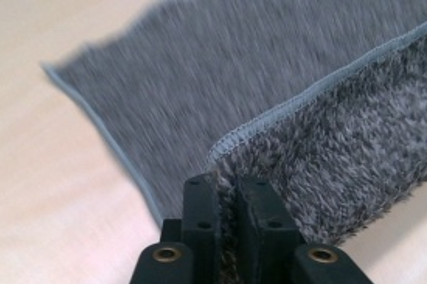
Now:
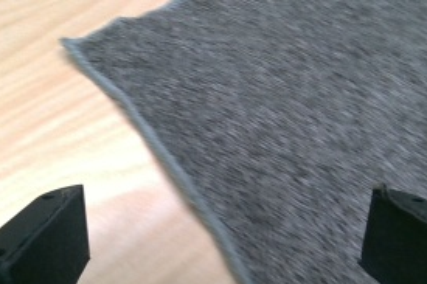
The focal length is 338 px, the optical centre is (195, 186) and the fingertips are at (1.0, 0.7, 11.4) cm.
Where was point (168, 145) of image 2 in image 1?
[113, 133]
